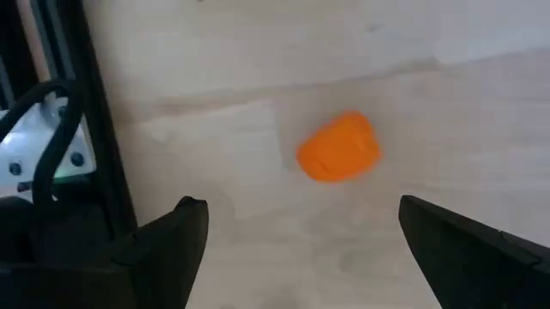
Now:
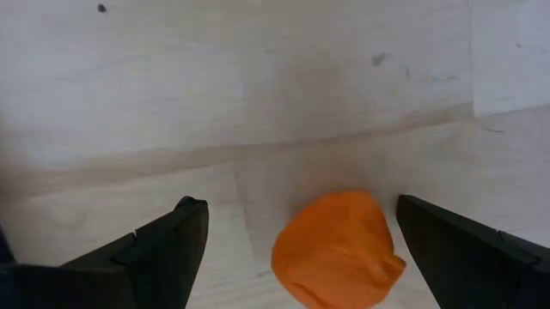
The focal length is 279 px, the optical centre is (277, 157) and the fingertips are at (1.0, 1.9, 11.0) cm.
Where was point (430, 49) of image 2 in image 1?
[407, 19]
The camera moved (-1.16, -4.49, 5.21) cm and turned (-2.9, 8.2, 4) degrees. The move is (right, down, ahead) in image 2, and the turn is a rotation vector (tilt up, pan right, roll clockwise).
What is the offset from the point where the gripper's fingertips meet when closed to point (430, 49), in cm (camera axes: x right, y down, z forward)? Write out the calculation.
In image 1: (407, 19)
Lens distortion: small
Without the rotation = (407, 19) rotated by (2.9, -8.2, -4) degrees = (354, 1)
Shift in x = 354 - 430 = -76 px
Pixels from centre = 354 - 277 = 77 px
Depth = (focal length * move right - pixels from centre * move ahead) / shift = (279 * (-1.16) - 77 * 5.21) / (-76) = (-323.64 - 401.17) / (-76) = -724.81 / (-76) = 9.5 cm
Right of the camera = (x - centre x) * depth / focal length = (430 - 277) * 9.5 / 279 = 5.2 cm
Down from the camera = (y - centre y) * depth / focal length = (49 - 157) * 9.5 / 279 = -3.7 cm
From the fingertips = (right, down, depth) - fingertips = (5.2, -3.7, 9.5) - (1.0, 1.9, 11.0) = (4.2, -5.6, -1.5) cm
Would closing now pinch that exact spot? no
